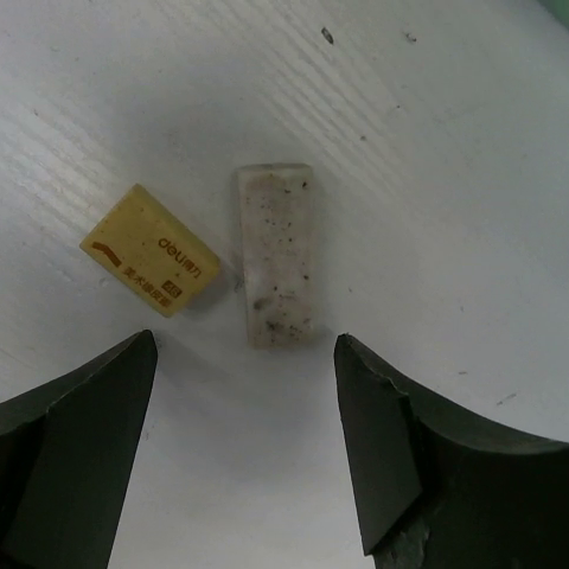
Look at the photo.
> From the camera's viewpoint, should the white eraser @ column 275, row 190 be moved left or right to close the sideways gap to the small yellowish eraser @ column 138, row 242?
left
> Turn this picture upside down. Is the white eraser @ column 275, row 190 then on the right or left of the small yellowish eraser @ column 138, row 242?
left
